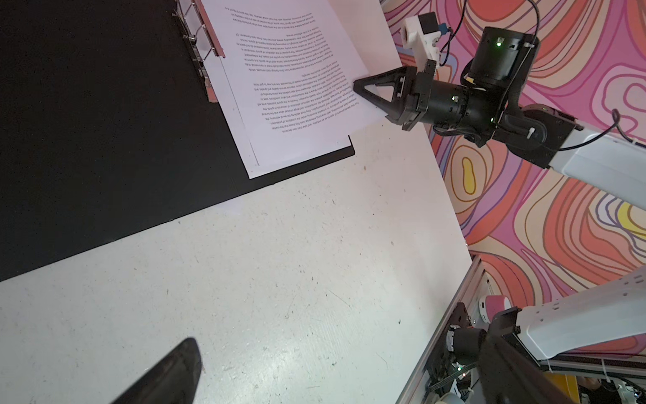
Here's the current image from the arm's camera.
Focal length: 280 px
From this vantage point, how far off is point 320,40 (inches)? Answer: 19.4
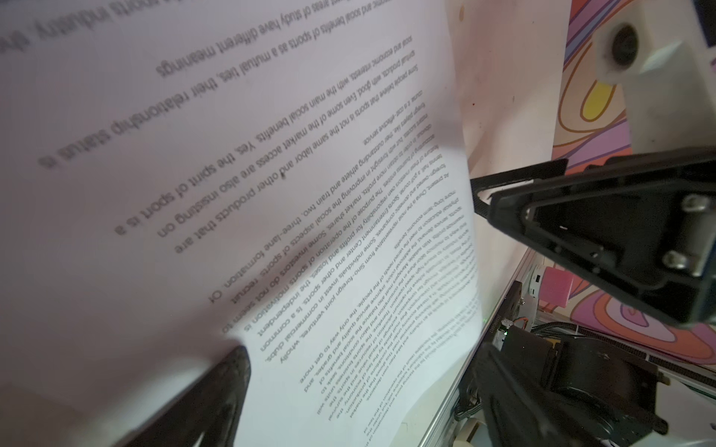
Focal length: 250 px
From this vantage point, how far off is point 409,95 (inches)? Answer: 5.3
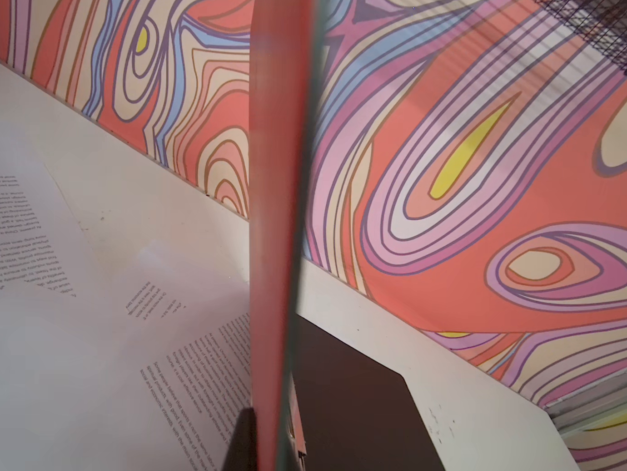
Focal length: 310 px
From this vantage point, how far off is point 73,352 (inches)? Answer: 8.0
